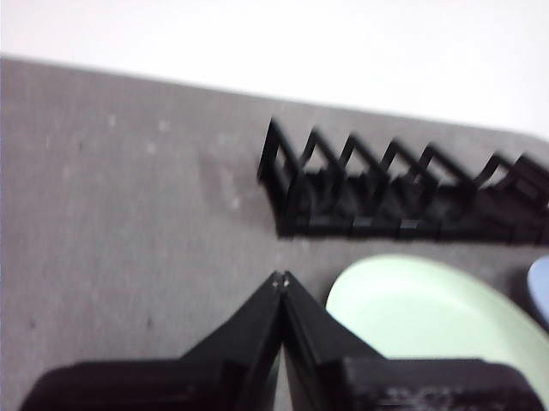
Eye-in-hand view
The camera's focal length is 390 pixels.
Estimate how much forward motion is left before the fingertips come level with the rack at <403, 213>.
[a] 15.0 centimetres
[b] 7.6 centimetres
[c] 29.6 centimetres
[c] 29.6 centimetres
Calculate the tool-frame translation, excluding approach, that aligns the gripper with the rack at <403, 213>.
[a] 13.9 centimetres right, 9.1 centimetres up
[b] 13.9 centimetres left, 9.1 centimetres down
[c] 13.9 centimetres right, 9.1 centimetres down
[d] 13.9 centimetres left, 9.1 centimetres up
[c] 13.9 centimetres right, 9.1 centimetres down
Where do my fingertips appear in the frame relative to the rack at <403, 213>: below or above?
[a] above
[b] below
[b] below
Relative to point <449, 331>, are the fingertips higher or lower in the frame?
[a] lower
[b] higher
[b] higher
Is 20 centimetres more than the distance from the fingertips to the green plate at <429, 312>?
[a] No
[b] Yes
[a] No
